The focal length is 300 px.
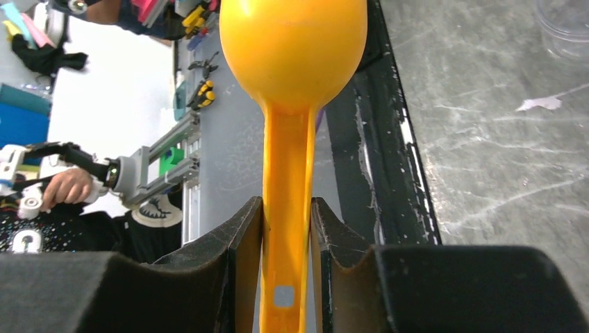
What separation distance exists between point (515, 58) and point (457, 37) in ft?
0.231

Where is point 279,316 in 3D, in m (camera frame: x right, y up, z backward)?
(-0.009, -0.066, -0.132)

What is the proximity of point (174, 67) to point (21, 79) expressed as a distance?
3.889 feet

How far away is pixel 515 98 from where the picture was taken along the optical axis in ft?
0.977

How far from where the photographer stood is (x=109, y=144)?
221.3 cm

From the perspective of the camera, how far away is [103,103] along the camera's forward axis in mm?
2328

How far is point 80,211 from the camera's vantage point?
0.904m

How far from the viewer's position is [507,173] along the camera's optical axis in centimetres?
29.1

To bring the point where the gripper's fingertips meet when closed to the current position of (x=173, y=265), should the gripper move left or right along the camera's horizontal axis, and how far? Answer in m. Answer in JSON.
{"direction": "left", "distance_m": 0.023}

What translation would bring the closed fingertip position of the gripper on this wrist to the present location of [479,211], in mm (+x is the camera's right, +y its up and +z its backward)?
(186, -28, -152)

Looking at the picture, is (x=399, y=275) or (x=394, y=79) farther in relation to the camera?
(x=394, y=79)

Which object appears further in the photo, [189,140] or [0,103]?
[0,103]

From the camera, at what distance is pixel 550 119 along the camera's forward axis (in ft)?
0.904

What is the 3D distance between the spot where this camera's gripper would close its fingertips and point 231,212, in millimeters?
467

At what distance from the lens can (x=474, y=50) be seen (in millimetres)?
334

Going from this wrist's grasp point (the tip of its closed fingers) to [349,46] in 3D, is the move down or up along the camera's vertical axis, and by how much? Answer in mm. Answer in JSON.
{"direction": "up", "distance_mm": 62}

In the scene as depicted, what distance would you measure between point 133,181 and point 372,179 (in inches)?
29.90

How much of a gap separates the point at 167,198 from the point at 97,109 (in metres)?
1.858

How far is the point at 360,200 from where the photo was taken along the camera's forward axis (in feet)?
1.289

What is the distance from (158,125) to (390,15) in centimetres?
252.0

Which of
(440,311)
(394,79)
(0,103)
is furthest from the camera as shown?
(0,103)

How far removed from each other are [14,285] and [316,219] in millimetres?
87

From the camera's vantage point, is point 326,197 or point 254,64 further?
point 326,197

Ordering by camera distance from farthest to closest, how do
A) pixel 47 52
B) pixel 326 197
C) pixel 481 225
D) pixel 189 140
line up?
pixel 47 52 → pixel 189 140 → pixel 326 197 → pixel 481 225

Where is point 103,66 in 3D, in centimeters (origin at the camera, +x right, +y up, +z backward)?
(-162.0, 81.7, -246.4)

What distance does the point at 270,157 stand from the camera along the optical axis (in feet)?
0.416

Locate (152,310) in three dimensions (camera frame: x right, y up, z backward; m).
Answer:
(-0.021, -0.021, -0.043)
